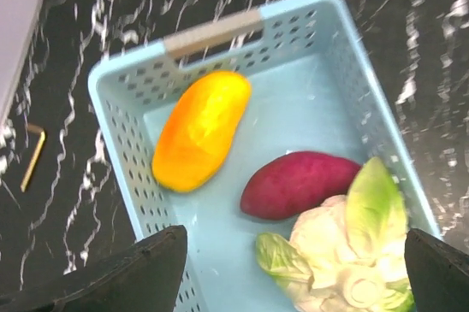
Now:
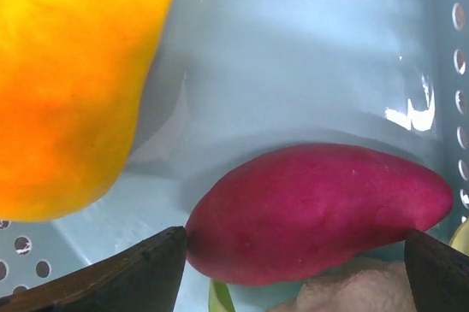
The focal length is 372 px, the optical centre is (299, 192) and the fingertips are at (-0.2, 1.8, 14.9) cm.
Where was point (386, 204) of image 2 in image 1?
[334, 173]
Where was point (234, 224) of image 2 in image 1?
[266, 187]
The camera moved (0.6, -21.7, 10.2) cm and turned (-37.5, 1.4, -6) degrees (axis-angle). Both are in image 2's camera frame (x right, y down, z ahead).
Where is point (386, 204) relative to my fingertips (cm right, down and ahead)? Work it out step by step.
In image 1: (334, 173)
Lens distortion: small
With the camera's turn undone = (334, 173) rotated by (37.5, -1.4, 6) degrees = (352, -118)
Disparity in y = -118 - 204 = -322 px
Pixels from centre = -118 - 192 = -310 px
Depth = (focal length * move down - pixels from centre * move ahead) / disparity = (372 * (-21.7) - (-310) * 10.2) / (-322) = (-8072.4 - (-3162)) / (-322) = -4910.4 / (-322) = 15.2 cm
Right of the camera = (x - centre x) * depth / focal length = (386 - 299) * 15.2 / 372 = 3.6 cm
Down from the camera = (y - centre y) * depth / focal length = (204 - 192) * 15.2 / 372 = 0.5 cm
Offset = (right, down, depth) - fingertips = (3.6, 0.5, 15.2) - (-0.2, 1.8, 14.9) = (3.8, -1.3, 0.3) cm
Between the fingers? maybe
